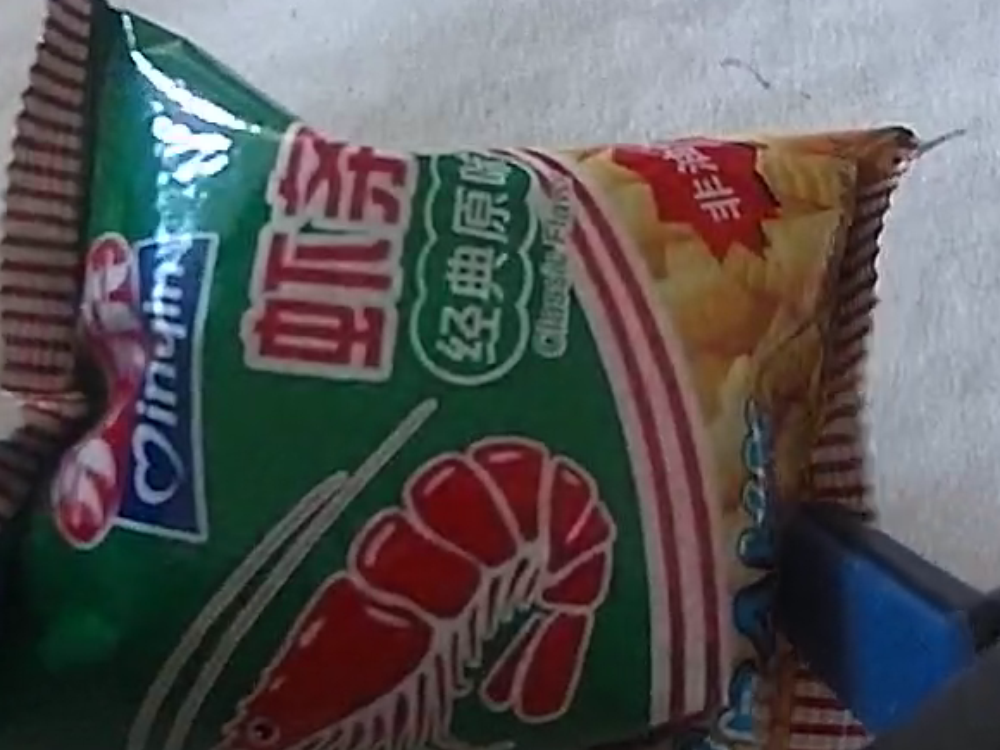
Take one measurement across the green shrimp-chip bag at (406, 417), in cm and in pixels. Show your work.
Real size ~ 9.3 cm
Endpoints: (4, 367), (861, 475)
Apparent size = sqrt((861 - 4)**2 + (475 - 367)**2) = 864 px
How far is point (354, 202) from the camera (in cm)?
12.0
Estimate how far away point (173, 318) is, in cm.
11.7
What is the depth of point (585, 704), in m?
0.12
